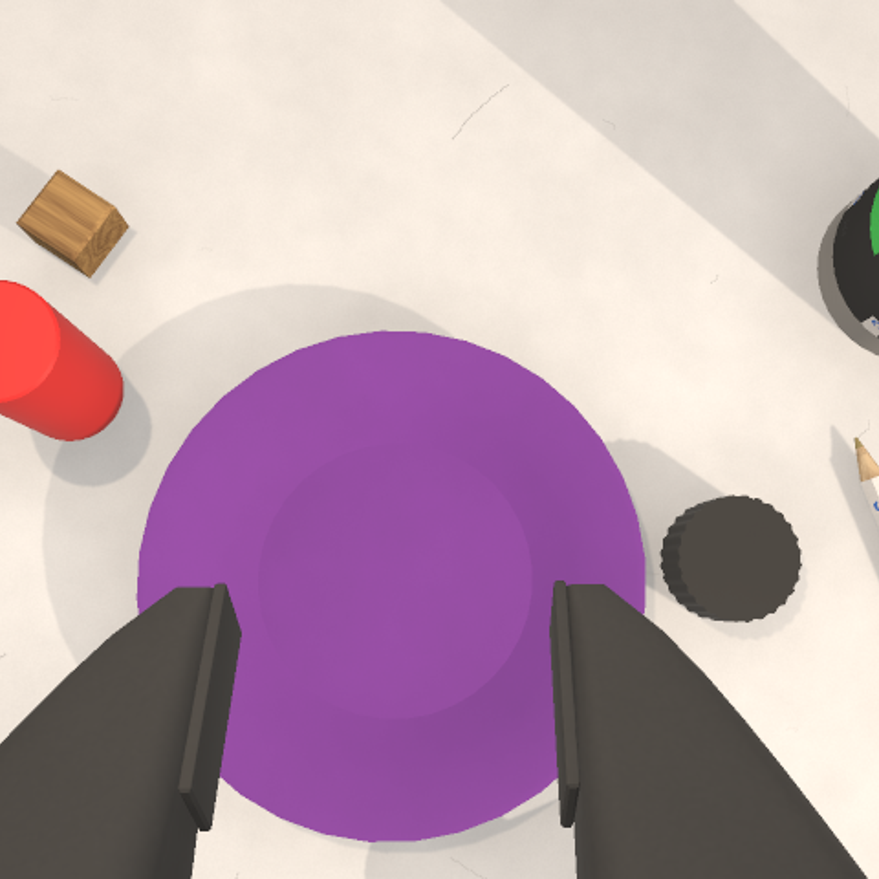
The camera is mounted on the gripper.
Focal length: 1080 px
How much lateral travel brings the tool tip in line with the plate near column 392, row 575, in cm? left: 2.1
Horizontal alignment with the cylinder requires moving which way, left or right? left
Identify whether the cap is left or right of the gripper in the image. right
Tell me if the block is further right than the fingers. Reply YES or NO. NO
